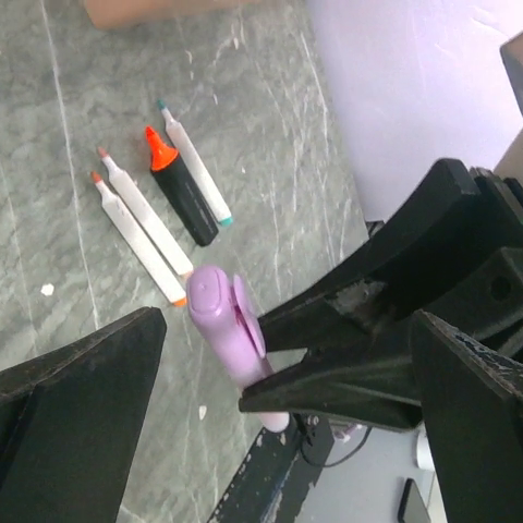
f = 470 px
Operator: How big is the sideways gap from the hand to the orange cap at 165,153, and which way (inches)? Use signs: + is right.
Robot: -3.7
Operator: How far in front of the end effector tip, along its axis, is the orange cap at 165,153 (inches)?
Robot: 7.4
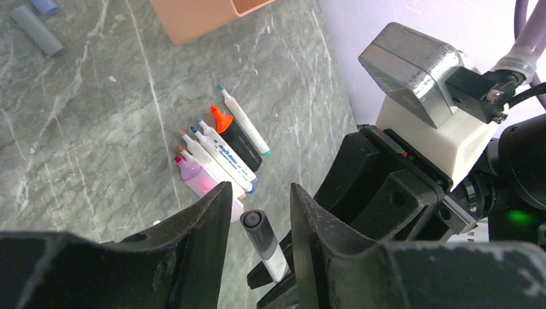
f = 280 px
Operator: How big is the sideways gap from the hand to the pink highlighter at 197,179, and which way (inches)? Count right as positive.
Robot: -2.6
Operator: How far in front of the end effector tip, along its axis, is the pink highlighter at 197,179 (inches)?
Robot: 2.8
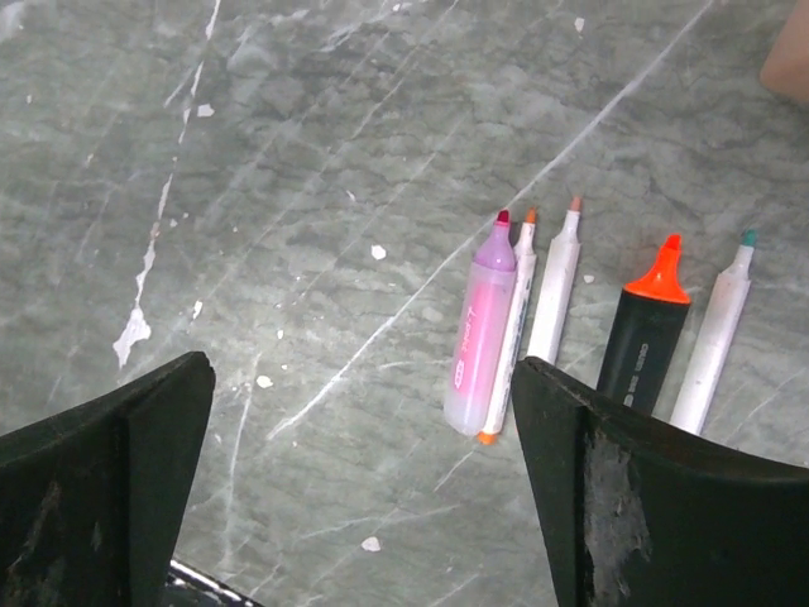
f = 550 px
Operator: How big is the sideways gap from the hand to the pink marker at 486,306, and which way (inches)? Use signs: + is right.
Robot: 2.0
Operator: How far in front of the end effector tip, along its axis, is the pink marker at 486,306 (inches)?
Robot: 2.8
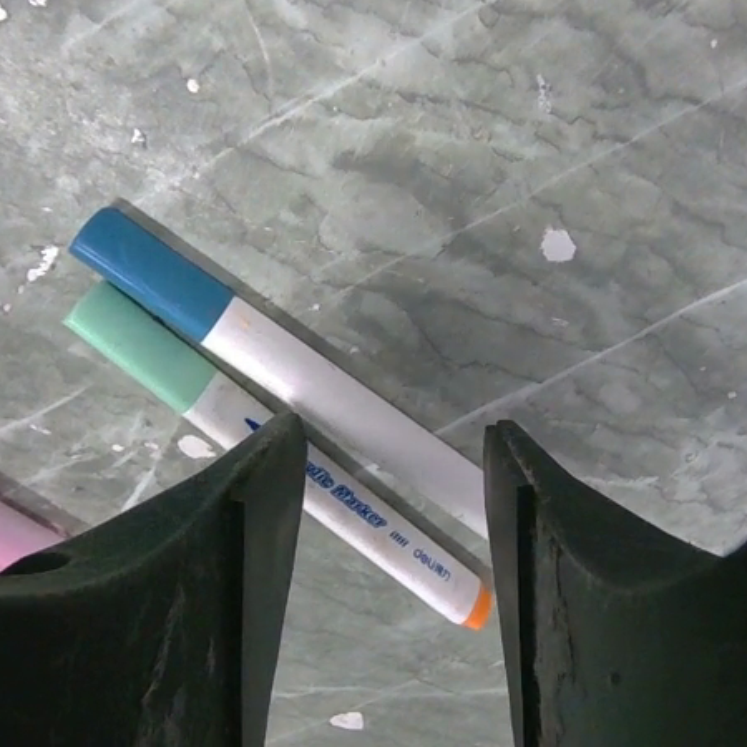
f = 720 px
Operator: How big is the sideways gap from the hand to the blue cap at 131,258, and which way (inches)? Count right as positive.
Robot: -2.0
Operator: How far in front of the end effector tip, along its axis, is the blue cap at 131,258 (inches)?
Robot: 0.8
